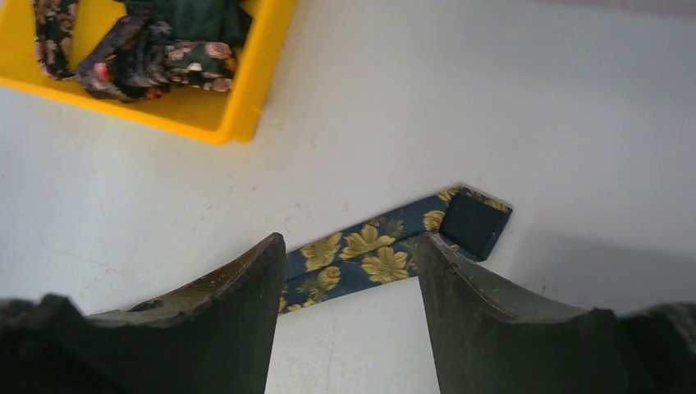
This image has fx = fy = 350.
**Left of the end effector or right of it, where's the yellow tray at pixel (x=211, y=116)? Answer in JSON.**
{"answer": "left"}

**If the hand keeps moving straight where it points, how far until the fingertips are level with the yellow tray? Report lengths in centimeters. Answer in JSON.**
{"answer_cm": 25.1}

